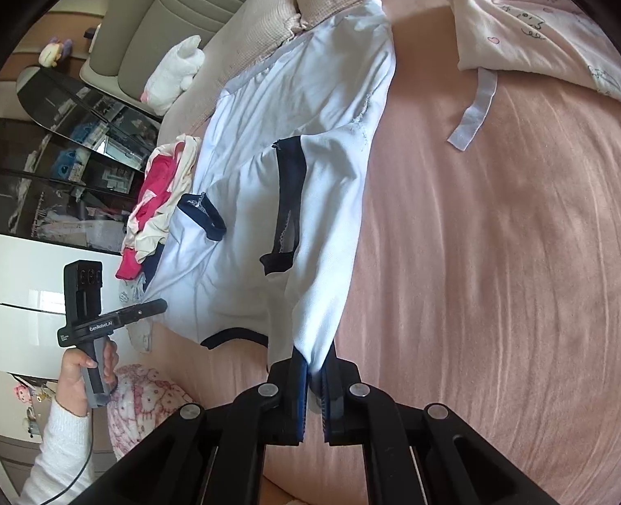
How far into the scene is the spot at <206, 247>, counting from the camera?
That's 0.307 metres.
How far does the spot at <295, 396> lie from the point of view of this shot?
Estimated at 0.070 metres.
Distance of the spot at <492, 146> from camera < 0.3 metres?
yes
Depth of the spot at <313, 63> from the viewer?
About 0.278 metres.
More than 0.28 metres between the camera and the spot at <443, 352>?
no
Depth-wise, how much farther is the spot at <327, 88> than the spot at <523, 306>?
Around 0.147 metres, I think.
